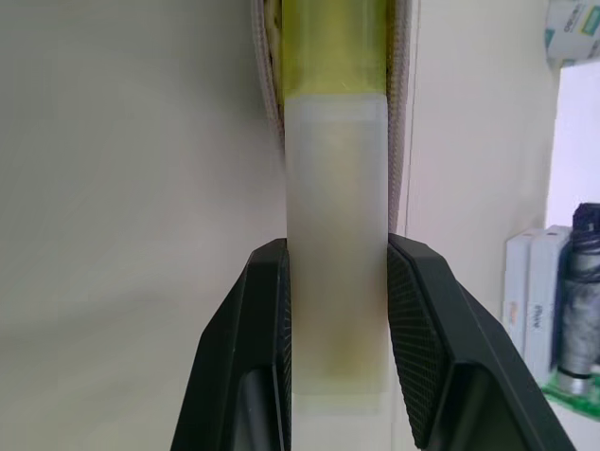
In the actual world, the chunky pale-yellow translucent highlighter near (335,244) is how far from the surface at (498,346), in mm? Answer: 39 millimeters
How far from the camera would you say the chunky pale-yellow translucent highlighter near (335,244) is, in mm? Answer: 87 millimeters
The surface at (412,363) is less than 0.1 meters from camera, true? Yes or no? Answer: Yes
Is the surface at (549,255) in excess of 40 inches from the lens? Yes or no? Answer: No
